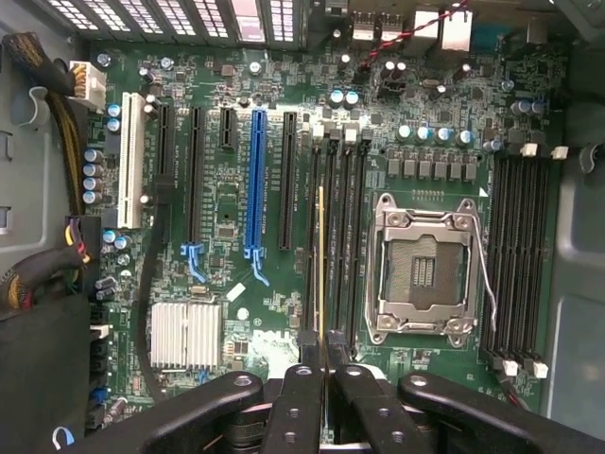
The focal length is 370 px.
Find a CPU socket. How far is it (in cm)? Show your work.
Position in the image: (423, 253)
Edges: (419, 333), (425, 211)
Size in the image = √((425 - 419)² + (333 - 211)²) = 122 px
Actual size ≈ 8.3 cm
Depth = focal length · actual size / size in the image = 370 · 8.3 / 122 = 25.2 cm
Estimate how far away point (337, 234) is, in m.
0.250
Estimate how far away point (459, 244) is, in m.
0.251
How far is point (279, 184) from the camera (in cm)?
25.0
